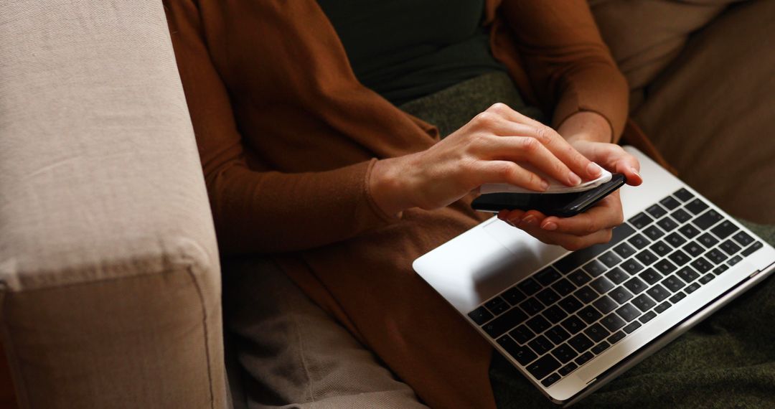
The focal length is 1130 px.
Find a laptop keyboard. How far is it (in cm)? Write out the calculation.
Pixel: (612, 285)
Edge pixels: (498, 344), (733, 223)
Size in pixels = √((733 − 498)² + (344 − 223)²) = 264 px
True size ≈ 25.6 cm
Distance from the camera = focal length × true size / size in pixels = 1130 × 25.6 / 264 = 109.6 cm
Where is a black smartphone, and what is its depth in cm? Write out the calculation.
Pixel: (549, 200)
Edge pixels: (471, 206), (626, 179)
Size in pixels = √((626 − 471)² + (206 − 179)²) = 157 px
True size ≈ 14.0 cm
Distance from the camera = focal length × true size / size in pixels = 1130 × 14.0 / 157 = 100.8 cm
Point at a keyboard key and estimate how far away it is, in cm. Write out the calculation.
Pixel: (593, 250)
Edge pixels: (558, 270), (633, 229)
Size in pixels = √((633 − 558)² + (270 − 229)²) = 85 px
True size ≈ 8.6 cm
Distance from the camera = focal length × true size / size in pixels = 1130 × 8.6 / 85 = 114.3 cm
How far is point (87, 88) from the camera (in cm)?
86.0
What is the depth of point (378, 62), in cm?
121.0
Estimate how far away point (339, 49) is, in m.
1.144
